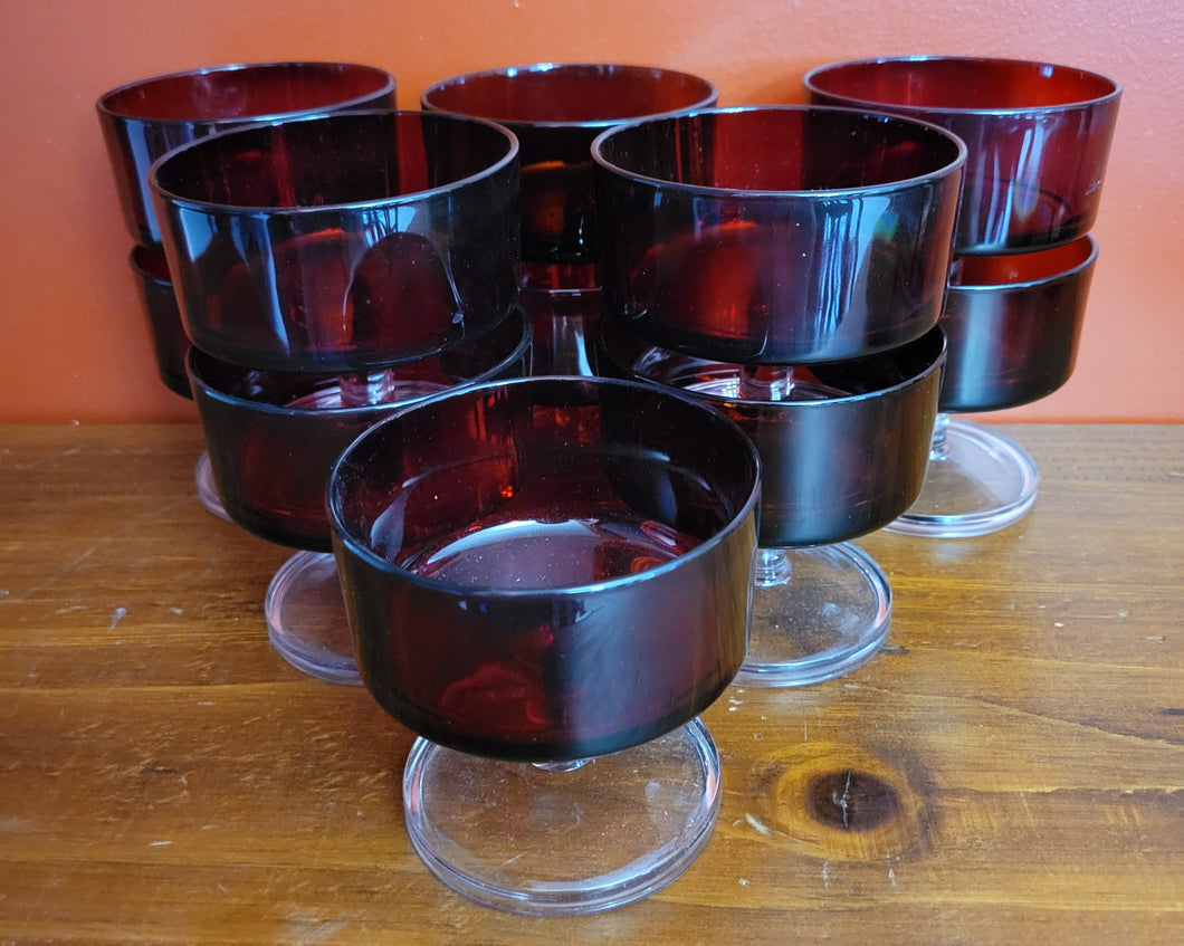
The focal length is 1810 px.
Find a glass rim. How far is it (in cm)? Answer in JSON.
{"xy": [564, 591], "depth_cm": 33.8}
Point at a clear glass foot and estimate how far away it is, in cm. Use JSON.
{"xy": [564, 822], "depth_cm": 40.5}
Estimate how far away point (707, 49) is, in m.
0.52
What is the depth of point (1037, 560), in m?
0.49
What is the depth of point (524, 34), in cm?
52.3
